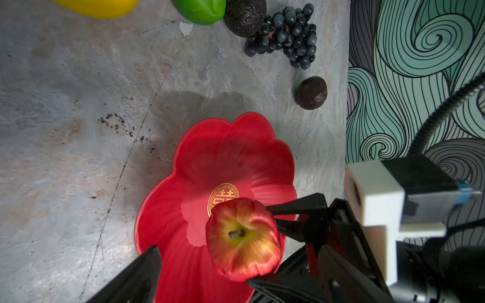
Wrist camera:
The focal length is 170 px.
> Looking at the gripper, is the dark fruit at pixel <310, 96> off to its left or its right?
Right
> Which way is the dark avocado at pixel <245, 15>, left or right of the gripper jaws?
Right
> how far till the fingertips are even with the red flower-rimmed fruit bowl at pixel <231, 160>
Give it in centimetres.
About 17.6 centimetres
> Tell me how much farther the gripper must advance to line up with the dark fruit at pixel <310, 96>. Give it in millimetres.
About 289 millimetres
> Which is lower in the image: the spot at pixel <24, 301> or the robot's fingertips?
The spot at pixel <24, 301>
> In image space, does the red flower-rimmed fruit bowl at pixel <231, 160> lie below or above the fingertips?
Above
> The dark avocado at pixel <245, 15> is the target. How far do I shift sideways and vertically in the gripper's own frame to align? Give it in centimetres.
1.1 centimetres right, 13.9 centimetres up
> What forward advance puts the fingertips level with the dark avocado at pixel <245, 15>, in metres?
About 0.202 metres
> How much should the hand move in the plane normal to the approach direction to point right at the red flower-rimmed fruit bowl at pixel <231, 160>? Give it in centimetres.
0.9 centimetres left, 3.9 centimetres down
